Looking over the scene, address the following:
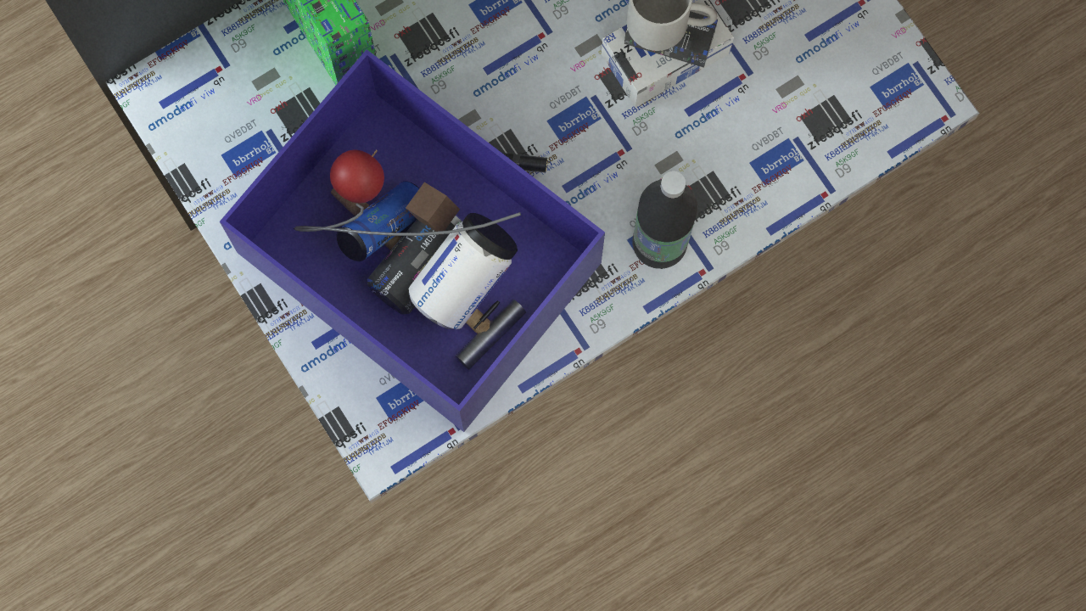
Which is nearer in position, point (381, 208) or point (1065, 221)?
point (381, 208)

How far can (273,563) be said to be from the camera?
368.1cm

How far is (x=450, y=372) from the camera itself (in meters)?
2.92

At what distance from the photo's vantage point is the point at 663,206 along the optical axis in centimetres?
272.8

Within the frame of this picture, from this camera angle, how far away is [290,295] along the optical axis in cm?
294.5

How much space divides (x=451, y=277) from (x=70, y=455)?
46.93 inches

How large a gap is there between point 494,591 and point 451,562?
0.09 m

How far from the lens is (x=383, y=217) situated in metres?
2.88

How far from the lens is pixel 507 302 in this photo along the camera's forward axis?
2.94 m

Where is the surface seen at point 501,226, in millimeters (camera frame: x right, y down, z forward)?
(-58, -109, 2964)

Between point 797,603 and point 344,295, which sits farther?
point 797,603

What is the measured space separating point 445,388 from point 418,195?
26.5cm

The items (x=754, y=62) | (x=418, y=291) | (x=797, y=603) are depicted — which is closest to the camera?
(x=418, y=291)

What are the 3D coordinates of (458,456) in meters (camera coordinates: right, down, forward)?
(-0.146, 0.260, 3.722)

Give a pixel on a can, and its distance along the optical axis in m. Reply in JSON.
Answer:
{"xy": [378, 220], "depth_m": 2.876}

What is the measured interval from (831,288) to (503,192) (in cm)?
99.6

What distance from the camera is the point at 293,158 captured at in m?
2.87

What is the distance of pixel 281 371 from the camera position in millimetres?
3753

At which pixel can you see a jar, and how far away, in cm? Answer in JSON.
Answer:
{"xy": [462, 272], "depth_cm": 279.4}
